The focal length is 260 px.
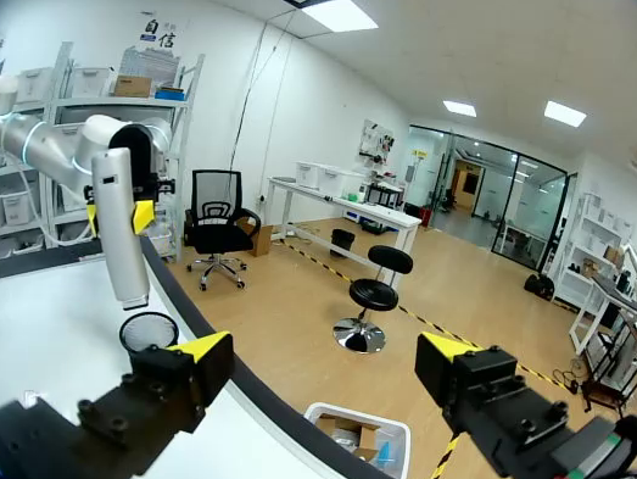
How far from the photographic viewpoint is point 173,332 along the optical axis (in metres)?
0.294

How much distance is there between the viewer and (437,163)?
18.020ft

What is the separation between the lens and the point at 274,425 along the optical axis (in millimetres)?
277

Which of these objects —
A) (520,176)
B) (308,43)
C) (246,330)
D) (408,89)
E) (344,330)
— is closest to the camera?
(246,330)

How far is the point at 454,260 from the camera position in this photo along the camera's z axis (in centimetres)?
381.9

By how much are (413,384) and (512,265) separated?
4.650 metres

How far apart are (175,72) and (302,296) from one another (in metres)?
2.370

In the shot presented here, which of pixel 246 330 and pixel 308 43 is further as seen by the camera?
pixel 308 43

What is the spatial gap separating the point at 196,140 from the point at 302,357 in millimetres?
2237

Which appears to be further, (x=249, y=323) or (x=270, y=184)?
(x=270, y=184)

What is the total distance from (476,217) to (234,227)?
5.483 m

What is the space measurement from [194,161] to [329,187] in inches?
55.78

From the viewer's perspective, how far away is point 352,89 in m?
3.789

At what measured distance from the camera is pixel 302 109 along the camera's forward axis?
3187 mm

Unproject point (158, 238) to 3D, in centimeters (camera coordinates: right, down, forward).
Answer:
(-137.0, -1.7, 190.2)

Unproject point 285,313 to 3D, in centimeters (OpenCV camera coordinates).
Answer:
(-24.0, 54.1, 181.0)

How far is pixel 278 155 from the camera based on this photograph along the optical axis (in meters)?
3.159

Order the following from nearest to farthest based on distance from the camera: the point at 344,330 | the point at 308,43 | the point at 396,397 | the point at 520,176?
the point at 396,397 < the point at 344,330 < the point at 308,43 < the point at 520,176

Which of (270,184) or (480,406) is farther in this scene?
(270,184)

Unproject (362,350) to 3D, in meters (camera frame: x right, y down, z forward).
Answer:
(0.290, 0.729, 1.565)

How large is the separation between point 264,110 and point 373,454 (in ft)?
10.610

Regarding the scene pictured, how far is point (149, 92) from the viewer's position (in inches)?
52.71

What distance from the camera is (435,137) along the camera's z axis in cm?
543.1
